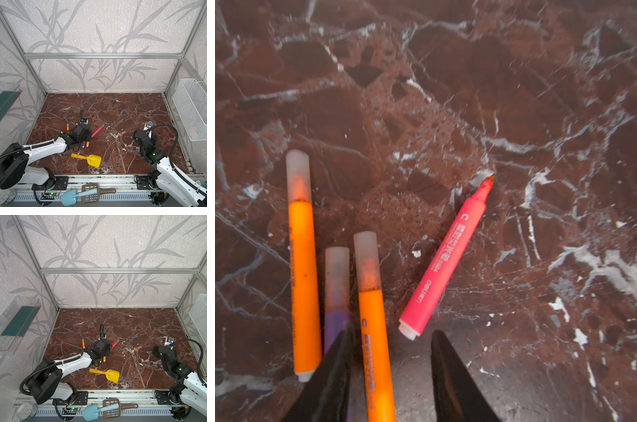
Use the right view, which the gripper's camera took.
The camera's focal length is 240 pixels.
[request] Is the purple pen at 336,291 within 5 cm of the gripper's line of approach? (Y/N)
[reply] Y.
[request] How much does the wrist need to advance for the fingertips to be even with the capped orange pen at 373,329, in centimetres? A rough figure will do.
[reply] About 4 cm.
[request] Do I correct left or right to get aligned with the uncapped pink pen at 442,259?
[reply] That's right.
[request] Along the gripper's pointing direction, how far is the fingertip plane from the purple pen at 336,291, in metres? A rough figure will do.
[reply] About 0.05 m along the axis.
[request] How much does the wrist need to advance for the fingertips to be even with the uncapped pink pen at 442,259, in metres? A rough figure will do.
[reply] Around 0.06 m to go.
